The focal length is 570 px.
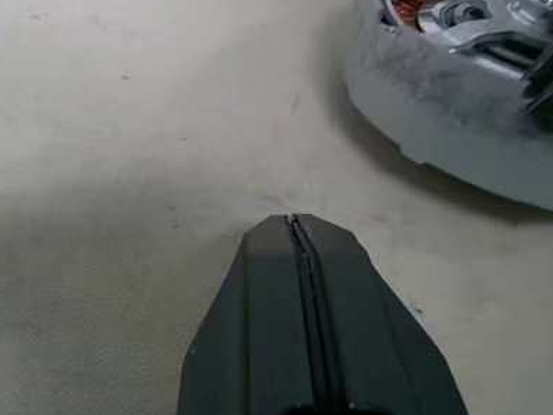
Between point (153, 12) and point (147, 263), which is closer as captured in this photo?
point (147, 263)

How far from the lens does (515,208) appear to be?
135mm

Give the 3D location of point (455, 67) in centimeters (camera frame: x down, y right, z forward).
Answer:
(-2.9, 3.6, 11.6)

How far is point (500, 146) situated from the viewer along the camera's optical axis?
116mm

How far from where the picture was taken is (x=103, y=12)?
0.16 metres

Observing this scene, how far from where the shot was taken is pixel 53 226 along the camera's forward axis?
4.26 inches

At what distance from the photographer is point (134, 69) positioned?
0.14 meters

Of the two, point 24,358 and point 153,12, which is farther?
point 153,12

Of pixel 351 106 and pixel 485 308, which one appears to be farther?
pixel 351 106

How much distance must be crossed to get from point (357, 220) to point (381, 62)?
3.7 cm

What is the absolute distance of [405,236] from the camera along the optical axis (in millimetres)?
122

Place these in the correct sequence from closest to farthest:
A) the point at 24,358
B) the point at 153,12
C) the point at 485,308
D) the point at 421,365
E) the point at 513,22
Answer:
the point at 421,365
the point at 24,358
the point at 485,308
the point at 513,22
the point at 153,12

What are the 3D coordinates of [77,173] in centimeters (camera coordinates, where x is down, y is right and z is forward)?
(-0.7, -4.3, 11.8)

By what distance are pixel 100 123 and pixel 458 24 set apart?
0.09 metres

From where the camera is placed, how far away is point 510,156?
0.382 ft

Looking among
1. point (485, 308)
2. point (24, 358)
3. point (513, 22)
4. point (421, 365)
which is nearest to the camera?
point (421, 365)

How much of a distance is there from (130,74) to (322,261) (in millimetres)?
91

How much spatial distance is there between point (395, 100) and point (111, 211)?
6.6 cm

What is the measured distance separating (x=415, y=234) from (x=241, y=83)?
0.06 metres

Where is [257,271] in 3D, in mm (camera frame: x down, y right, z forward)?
(8, -3, 74)

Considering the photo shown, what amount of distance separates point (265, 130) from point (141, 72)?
0.122 feet

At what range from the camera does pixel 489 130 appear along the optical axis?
11.6cm

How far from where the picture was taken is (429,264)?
0.388 ft
